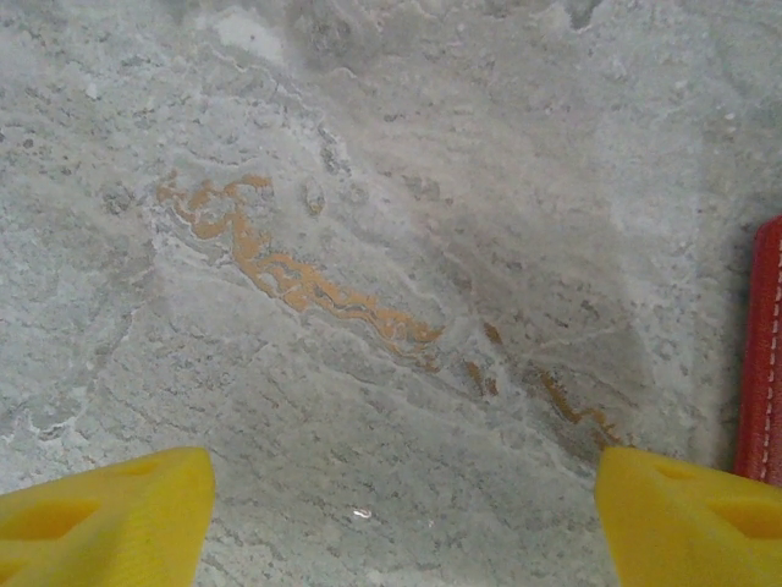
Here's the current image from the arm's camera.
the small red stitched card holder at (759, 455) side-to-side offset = right 0.065 meters
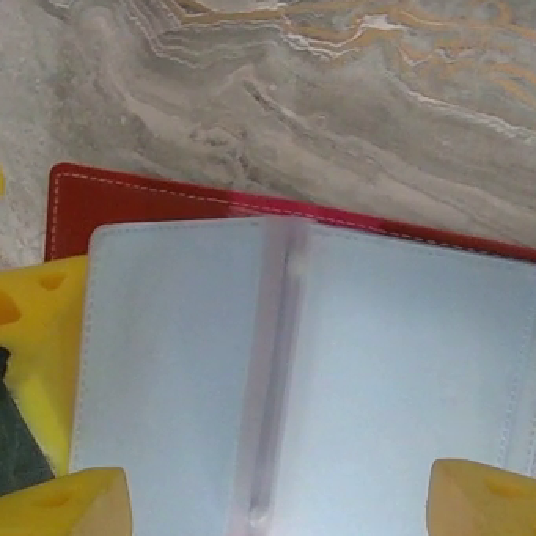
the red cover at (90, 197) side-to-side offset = left 0.060 meters
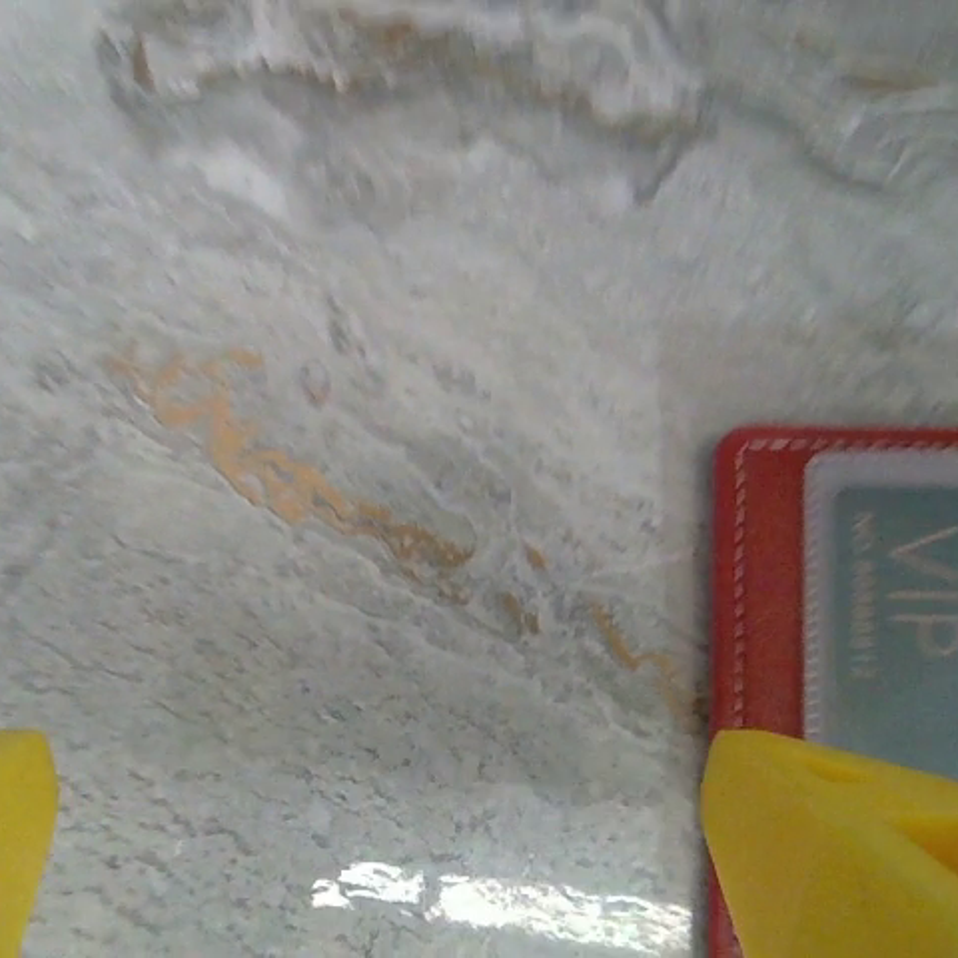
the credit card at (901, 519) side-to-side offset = right 0.080 meters
